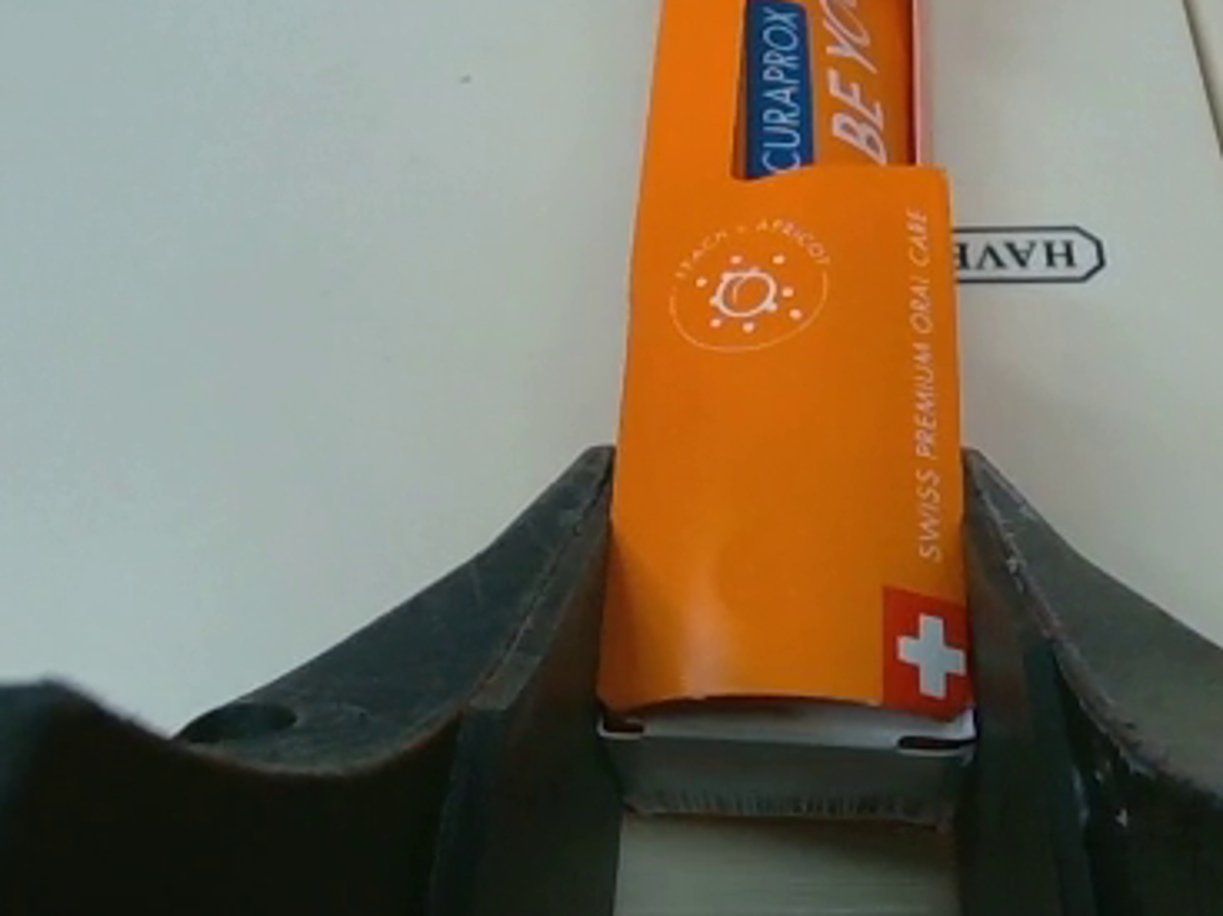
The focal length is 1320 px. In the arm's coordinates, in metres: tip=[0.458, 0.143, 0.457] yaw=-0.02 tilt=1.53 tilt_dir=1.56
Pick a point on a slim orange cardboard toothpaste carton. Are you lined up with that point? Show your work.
Slim orange cardboard toothpaste carton: at (788, 264)
Spot straight below the gripper: (787, 474)
Error right in the image ~ 0.000 m
Error up in the image ~ 0.004 m
Image right, in the arm's axes = (cos(yaw), sin(yaw)) = (cos(-0.02), sin(-0.02)) = (1.000, -0.020)
Image up, in the arm's axes = (-sin(yaw), cos(yaw)) = (0.020, 1.000)
Move = error right * image right + error up * image up = 0.000 * (1.000, -0.020) + 0.004 * (0.020, 1.000) = (0.000, 0.004) m
Goal = tip + move = (0.458, 0.143) + (0.000, 0.004) = (0.458, 0.147) m
Length of the move = sqrt(0.000**2 + 0.004**2) = 0.004 m
Lined up (within 0.02 m)? 0.004 < 0.02, so yes
